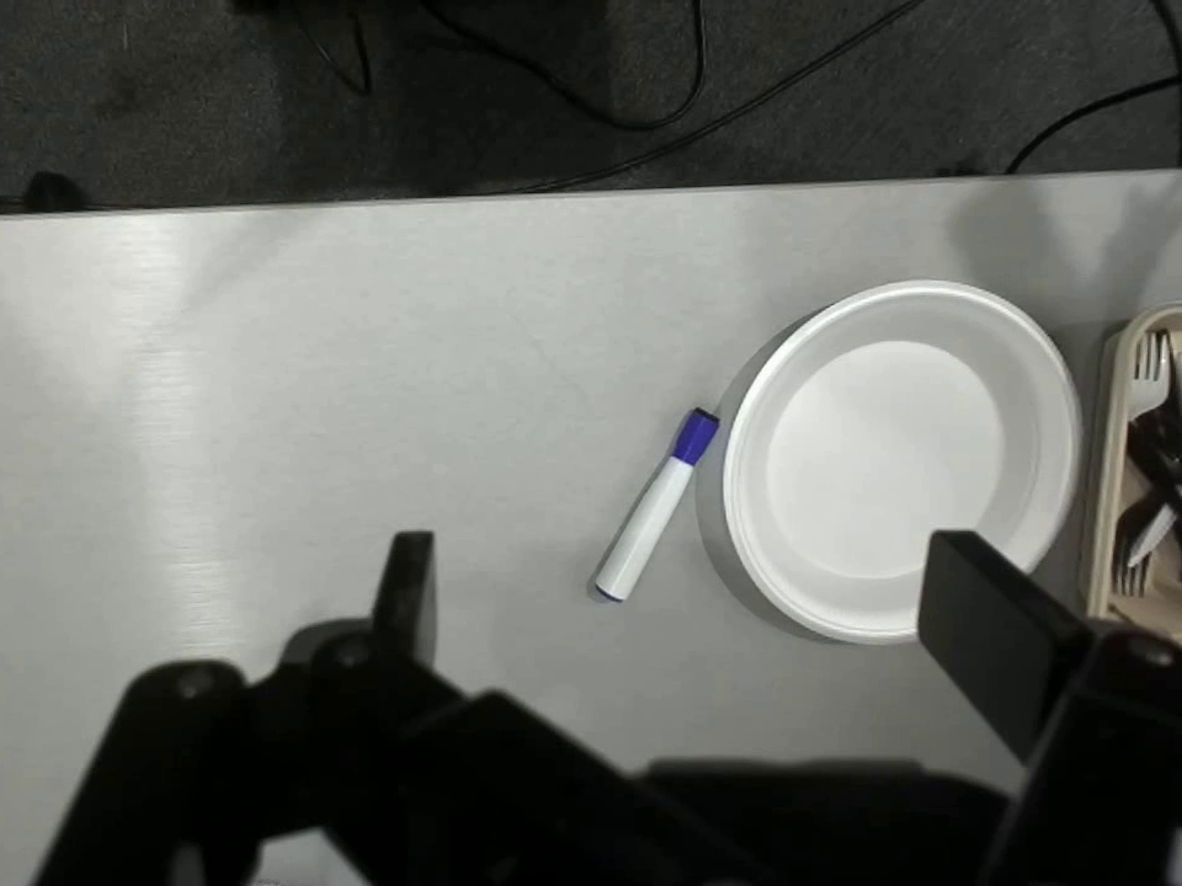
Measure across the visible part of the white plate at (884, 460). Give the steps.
Physical span ≈ 23.8 cm
Edge pixels: (719, 564), (1061, 357)
Apparent span = √((1061 − 719)² + (564 − 357)²) = 400 px
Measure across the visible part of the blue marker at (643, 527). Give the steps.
Physical span ≈ 13.0 cm
Edge pixels: (605, 597), (707, 412)
Apparent span = √((707 − 605)² + (597 − 412)²) = 211 px
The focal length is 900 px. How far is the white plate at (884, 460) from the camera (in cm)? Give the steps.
Distance = focal length × physical span ÷ apparent span = 900 × 23.8 ÷ 400 = 53.5 cm
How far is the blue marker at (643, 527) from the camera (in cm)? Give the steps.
Distance = focal length × physical span ÷ apparent span = 900 × 13.0 ÷ 211 = 55.5 cm
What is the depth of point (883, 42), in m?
1.223
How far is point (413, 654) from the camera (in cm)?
12.0
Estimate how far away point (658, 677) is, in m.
0.593
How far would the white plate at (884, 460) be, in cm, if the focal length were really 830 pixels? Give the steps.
Distance = focal length × physical span ÷ apparent span = 830 × 23.8 ÷ 400 = 49.4 cm
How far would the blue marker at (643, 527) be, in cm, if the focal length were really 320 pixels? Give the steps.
Distance = focal length × physical span ÷ apparent span = 320 × 13.0 ÷ 211 = 19.7 cm
